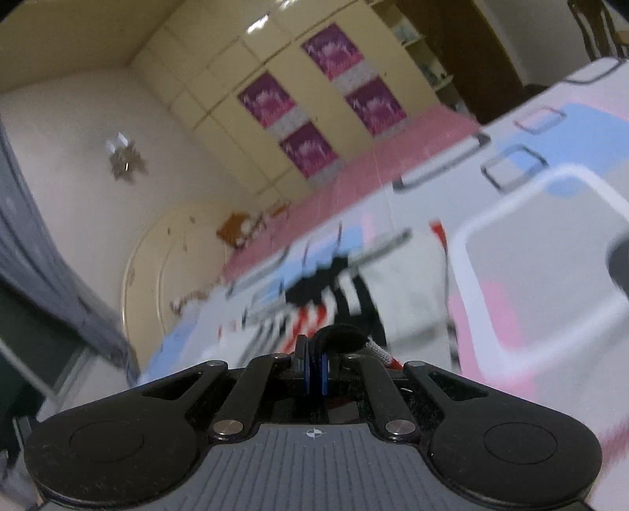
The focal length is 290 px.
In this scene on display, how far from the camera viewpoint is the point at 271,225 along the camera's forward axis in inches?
91.56

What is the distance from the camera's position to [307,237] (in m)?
0.787

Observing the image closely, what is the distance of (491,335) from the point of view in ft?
0.823

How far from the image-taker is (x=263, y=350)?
0.486 meters

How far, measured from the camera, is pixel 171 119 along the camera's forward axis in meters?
2.369

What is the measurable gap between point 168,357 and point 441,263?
846mm

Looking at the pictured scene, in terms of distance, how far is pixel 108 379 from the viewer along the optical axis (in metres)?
1.116

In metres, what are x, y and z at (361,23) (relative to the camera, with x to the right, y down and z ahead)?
(0.399, -2.151, 1.840)

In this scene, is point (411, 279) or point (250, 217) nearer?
point (411, 279)

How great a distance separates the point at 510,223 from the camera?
0.332 m

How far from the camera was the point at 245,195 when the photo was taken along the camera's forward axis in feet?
9.338

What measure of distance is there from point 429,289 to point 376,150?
1.817 meters

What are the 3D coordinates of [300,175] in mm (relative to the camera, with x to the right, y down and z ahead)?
(-149, -946, 2769)

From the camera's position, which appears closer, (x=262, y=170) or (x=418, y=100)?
(x=418, y=100)

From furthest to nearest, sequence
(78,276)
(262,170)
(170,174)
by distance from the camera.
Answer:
(262,170)
(170,174)
(78,276)

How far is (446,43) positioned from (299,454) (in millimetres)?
3445

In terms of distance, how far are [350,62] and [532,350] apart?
2.681m
